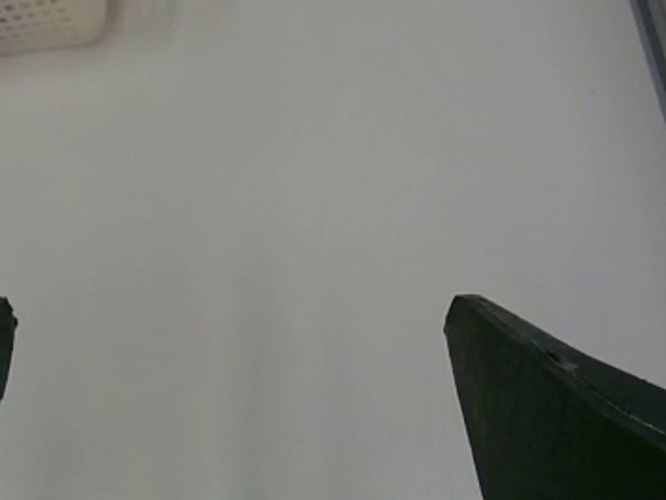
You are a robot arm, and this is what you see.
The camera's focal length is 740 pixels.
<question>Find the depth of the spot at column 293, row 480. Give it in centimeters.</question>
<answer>Estimated at 43 centimeters.</answer>
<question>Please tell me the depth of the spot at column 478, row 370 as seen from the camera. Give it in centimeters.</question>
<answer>Maybe 14 centimeters.</answer>
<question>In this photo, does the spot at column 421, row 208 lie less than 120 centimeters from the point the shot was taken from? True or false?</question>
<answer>True</answer>
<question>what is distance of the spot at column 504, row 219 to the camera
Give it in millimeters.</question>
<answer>It's 500 millimeters away.</answer>
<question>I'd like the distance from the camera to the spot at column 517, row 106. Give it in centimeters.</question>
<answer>It's about 54 centimeters away.</answer>
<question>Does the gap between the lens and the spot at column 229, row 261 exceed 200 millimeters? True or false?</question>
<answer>True</answer>
